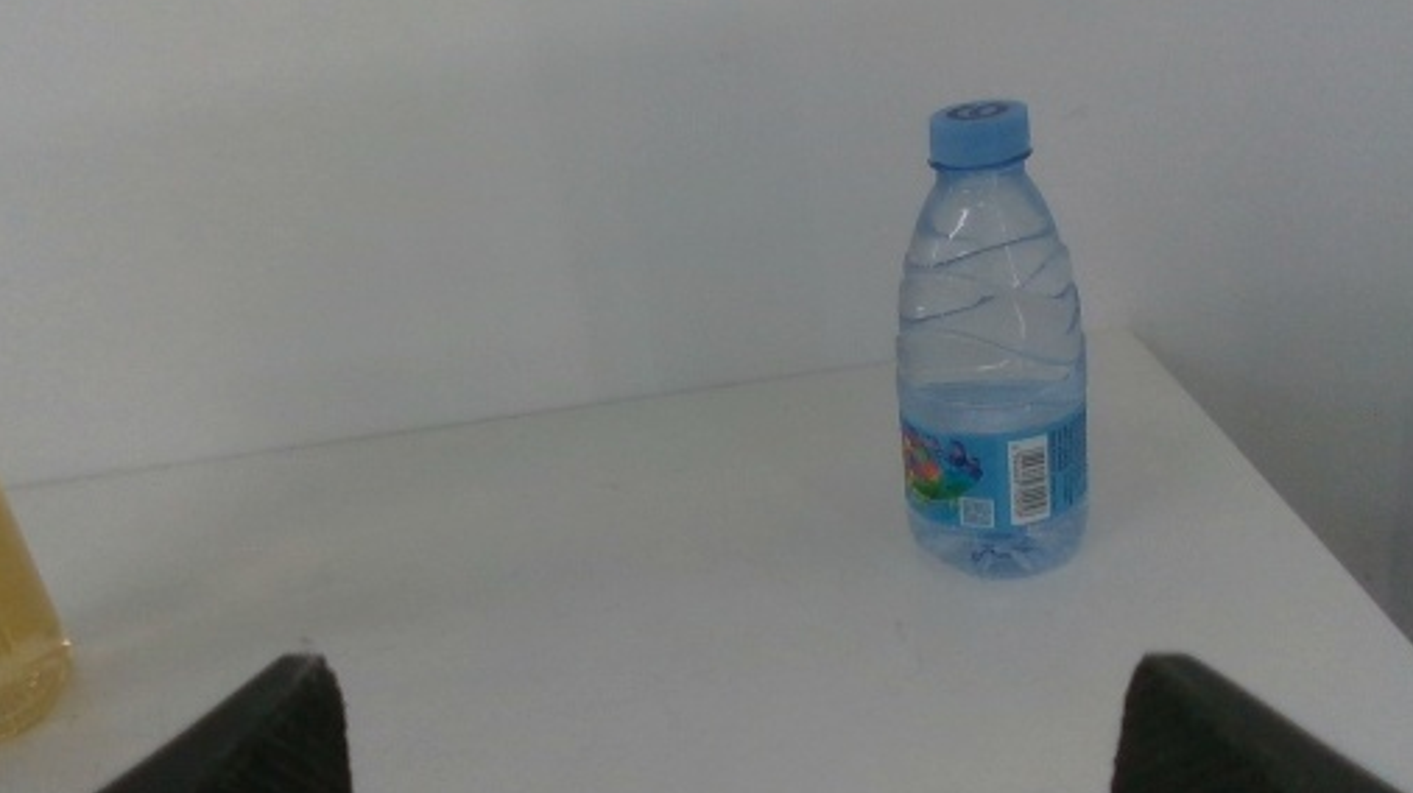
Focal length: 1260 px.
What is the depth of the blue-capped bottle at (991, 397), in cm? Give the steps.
Physical span ≈ 16.4 cm
Opposite edges: (985, 101), (995, 576)
Apparent span = √((995 − 985)² + (576 − 101)²) = 475 px
Distance = focal length × physical span / apparent span = 1260 × 16.4 / 475 = 43.5 cm
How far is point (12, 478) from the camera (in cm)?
67.3
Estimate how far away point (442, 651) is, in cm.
46.3
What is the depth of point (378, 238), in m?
0.613
